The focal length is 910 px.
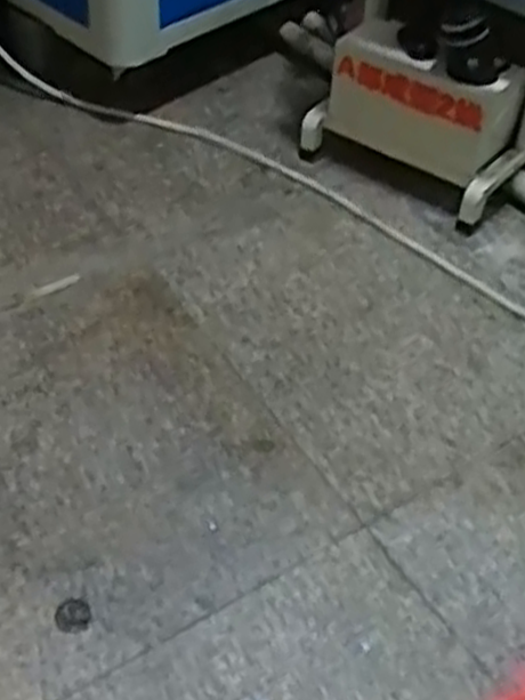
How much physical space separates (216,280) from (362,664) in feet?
2.168

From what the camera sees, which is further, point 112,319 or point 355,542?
point 112,319

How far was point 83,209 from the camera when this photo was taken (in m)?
1.639

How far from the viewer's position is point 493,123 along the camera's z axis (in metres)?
1.506

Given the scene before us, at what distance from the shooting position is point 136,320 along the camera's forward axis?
1.457m

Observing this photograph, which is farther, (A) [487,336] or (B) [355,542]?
(A) [487,336]

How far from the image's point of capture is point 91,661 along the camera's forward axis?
1.080 metres

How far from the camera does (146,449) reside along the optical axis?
1.274 meters

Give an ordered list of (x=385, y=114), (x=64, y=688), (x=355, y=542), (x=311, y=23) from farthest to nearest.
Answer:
(x=311, y=23), (x=385, y=114), (x=355, y=542), (x=64, y=688)

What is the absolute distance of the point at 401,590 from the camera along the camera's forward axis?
114.6cm

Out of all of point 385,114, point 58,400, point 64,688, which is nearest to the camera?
point 64,688

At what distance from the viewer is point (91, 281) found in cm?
150.7

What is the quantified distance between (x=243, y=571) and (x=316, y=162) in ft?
2.789

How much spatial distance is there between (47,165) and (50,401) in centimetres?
53.4

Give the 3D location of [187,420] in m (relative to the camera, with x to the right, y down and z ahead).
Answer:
(-0.107, 0.099, 1.302)

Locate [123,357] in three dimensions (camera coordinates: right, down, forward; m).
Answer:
(-0.220, 0.012, 1.440)

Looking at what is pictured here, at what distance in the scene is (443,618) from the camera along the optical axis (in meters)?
1.127

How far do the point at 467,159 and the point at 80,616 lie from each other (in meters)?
0.963

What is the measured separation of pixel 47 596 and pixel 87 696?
0.132 metres

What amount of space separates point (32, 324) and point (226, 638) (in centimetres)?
61.1

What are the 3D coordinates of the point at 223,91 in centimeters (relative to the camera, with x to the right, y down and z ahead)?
(-8.1, -53.0, 182.2)

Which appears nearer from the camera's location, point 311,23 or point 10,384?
point 10,384

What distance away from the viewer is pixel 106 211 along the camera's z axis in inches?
64.04
